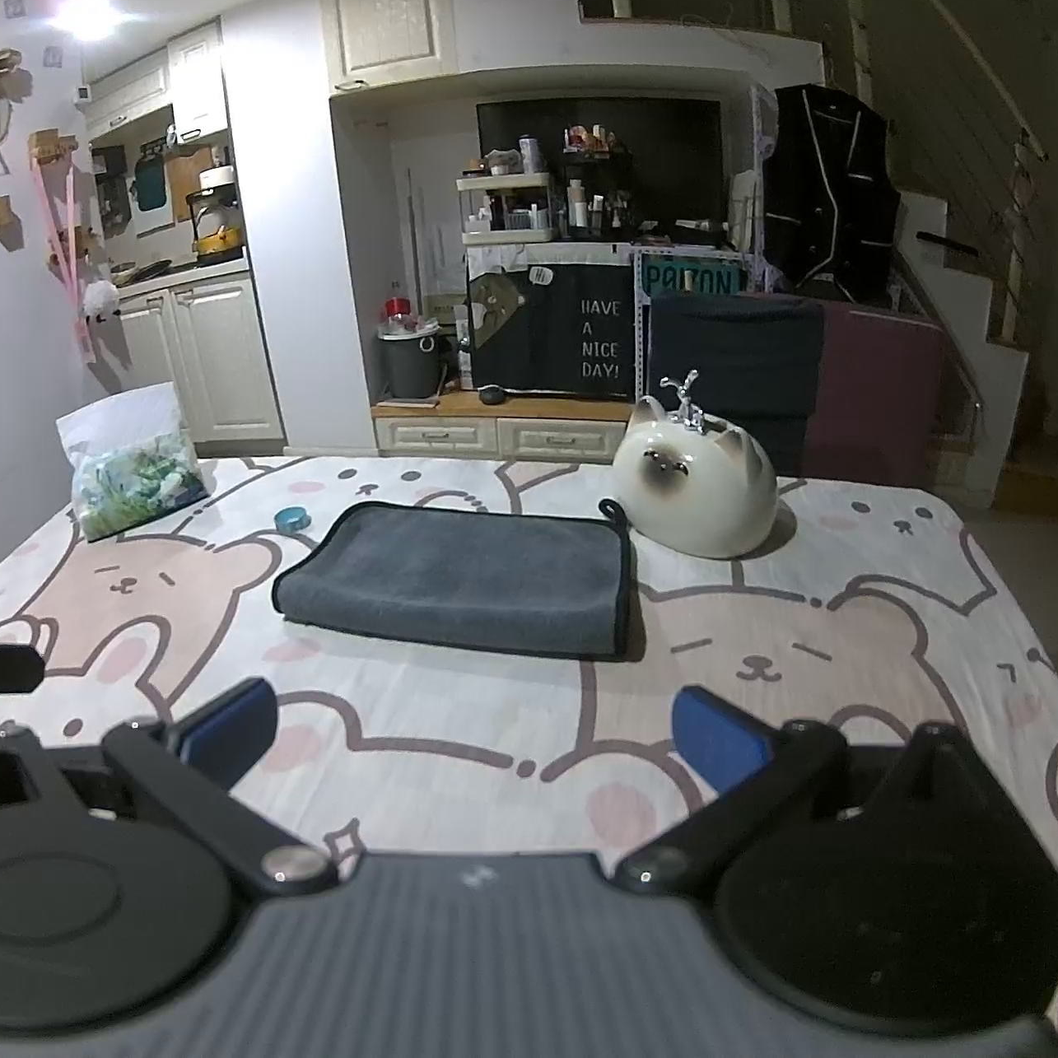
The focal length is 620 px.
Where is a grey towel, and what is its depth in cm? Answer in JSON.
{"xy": [469, 580], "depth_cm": 53.1}
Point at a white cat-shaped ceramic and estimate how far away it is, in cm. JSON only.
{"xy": [693, 480], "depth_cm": 52.0}
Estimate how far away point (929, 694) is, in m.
0.370
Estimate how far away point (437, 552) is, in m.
0.576
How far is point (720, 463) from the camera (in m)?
0.511
